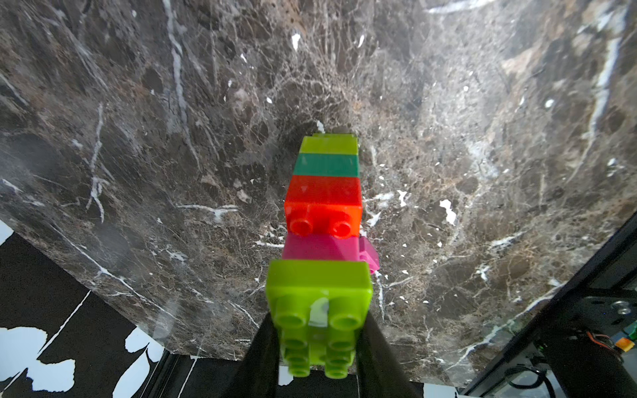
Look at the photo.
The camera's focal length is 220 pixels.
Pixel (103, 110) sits 18.6 centimeters from the camera.
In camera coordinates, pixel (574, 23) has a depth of 11.9 centimeters.
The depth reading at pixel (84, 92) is 17.9 centimeters.
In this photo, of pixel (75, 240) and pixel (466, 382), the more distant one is pixel (466, 382).
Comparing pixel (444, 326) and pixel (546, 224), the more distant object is pixel (444, 326).
